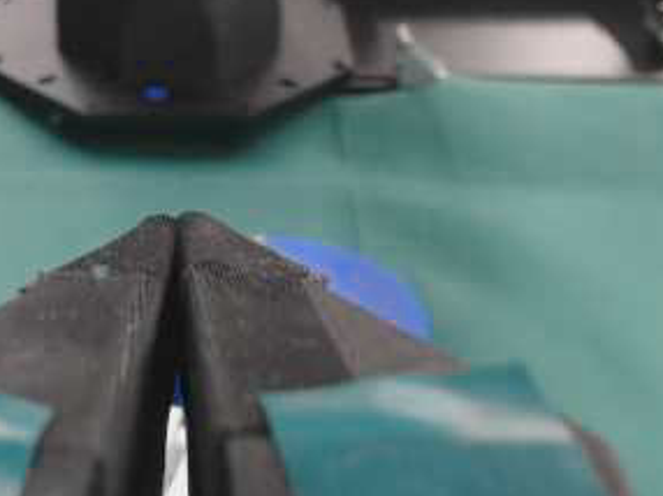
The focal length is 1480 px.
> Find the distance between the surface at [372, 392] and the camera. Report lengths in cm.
7.1 cm.
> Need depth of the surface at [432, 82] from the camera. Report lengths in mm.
719 mm.
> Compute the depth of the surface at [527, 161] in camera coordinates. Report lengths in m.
0.673 m.
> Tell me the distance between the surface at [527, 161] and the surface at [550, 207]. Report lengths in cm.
3.6 cm.
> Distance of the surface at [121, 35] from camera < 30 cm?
No.
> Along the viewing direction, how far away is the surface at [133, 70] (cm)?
66.7 cm.
